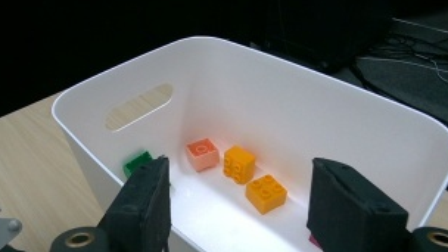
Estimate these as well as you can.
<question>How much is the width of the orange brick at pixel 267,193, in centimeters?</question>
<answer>Something like 3.5 cm.</answer>
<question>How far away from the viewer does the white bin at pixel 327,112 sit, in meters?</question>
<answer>I'd estimate 0.278 m.</answer>
